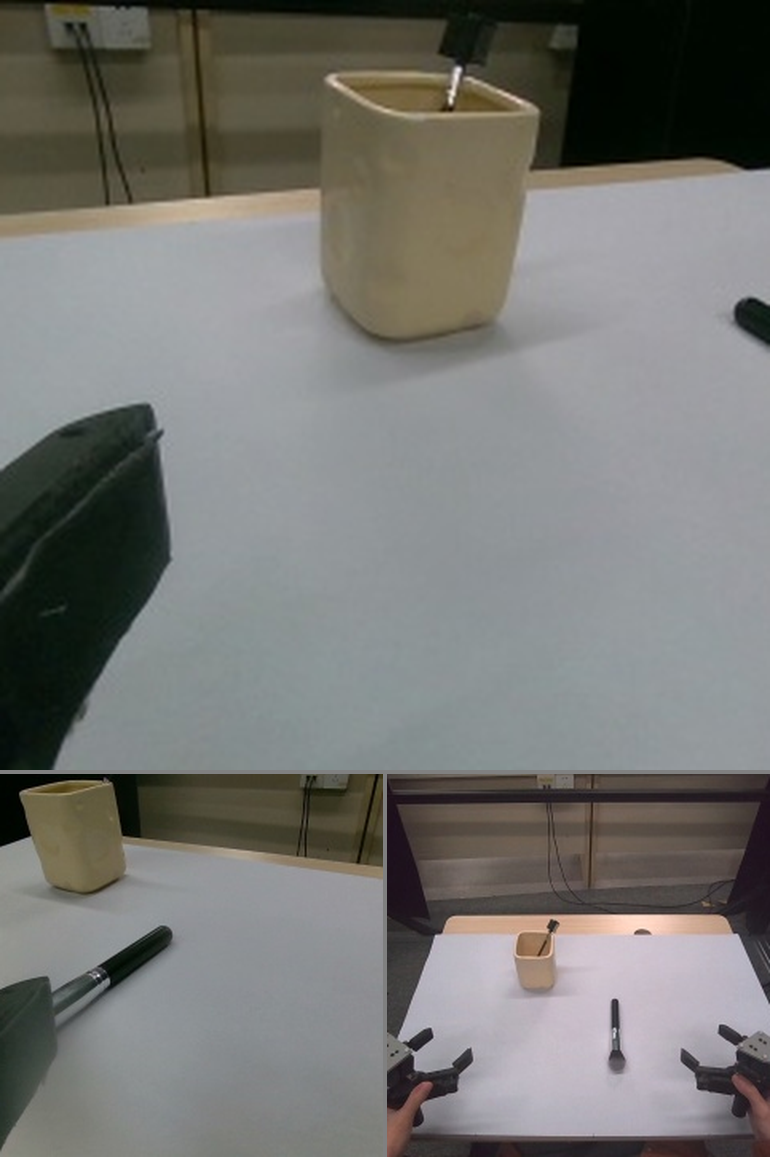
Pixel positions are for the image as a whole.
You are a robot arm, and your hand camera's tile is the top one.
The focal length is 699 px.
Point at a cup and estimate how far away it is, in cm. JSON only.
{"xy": [424, 201], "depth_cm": 29.4}
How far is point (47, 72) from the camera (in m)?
1.237
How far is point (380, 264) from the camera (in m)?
0.311
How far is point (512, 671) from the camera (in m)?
0.197
